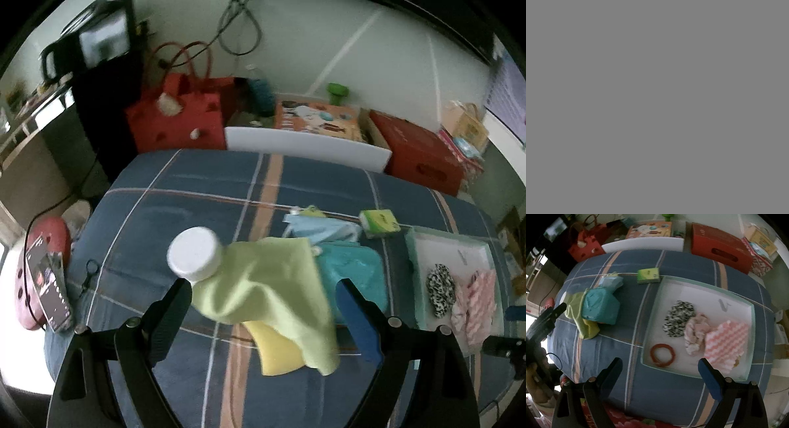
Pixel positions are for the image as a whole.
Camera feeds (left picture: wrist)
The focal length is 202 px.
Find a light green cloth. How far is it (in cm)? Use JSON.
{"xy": [273, 289], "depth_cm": 15.9}
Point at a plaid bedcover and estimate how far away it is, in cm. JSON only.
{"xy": [197, 197], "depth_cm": 33.6}
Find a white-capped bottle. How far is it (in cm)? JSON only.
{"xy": [194, 252], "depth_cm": 17.2}
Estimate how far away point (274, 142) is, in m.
0.440
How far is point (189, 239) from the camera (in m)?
0.181
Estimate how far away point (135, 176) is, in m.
0.377
